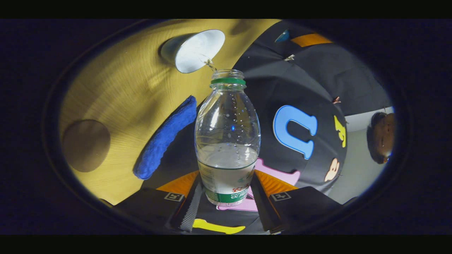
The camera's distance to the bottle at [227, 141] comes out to 89mm.
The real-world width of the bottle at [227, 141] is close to 63mm.
